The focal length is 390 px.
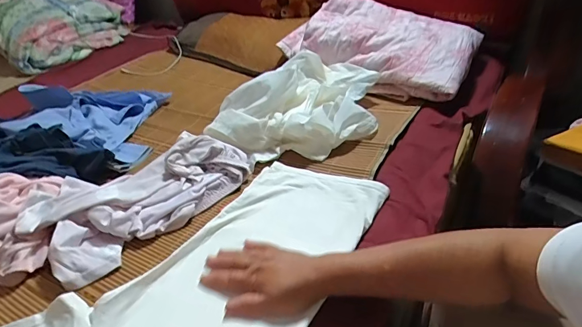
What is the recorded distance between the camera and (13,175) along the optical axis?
0.715 m

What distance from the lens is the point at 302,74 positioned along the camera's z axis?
923mm

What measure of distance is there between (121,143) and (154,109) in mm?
168

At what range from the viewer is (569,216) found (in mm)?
620

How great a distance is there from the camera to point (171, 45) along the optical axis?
1.453 metres

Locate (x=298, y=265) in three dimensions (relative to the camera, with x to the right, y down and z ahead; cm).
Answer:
(0.9, 12.9, 49.4)

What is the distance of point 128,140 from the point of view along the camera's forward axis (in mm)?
918

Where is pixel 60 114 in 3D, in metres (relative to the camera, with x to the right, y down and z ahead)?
(-0.576, -0.123, 0.972)

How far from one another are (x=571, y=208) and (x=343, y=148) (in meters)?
0.386

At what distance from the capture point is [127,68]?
1.257 metres

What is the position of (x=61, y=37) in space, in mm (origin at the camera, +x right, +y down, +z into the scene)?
(-789, -433, 1339)

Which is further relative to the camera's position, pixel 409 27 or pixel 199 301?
pixel 409 27

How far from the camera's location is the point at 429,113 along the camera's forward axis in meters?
0.824

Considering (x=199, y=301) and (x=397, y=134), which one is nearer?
(x=199, y=301)

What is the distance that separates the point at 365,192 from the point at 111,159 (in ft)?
1.668

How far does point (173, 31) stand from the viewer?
160.8cm

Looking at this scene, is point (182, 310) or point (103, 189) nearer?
point (182, 310)

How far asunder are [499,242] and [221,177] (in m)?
0.477

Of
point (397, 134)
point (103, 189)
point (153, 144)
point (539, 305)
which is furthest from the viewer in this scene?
point (153, 144)

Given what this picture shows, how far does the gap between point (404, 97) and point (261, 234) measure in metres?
0.485

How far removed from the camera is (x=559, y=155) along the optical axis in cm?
61.5

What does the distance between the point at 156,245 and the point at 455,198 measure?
0.482m

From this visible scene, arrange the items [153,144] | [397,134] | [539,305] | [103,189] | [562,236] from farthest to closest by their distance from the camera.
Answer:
[153,144] > [397,134] > [103,189] > [539,305] > [562,236]
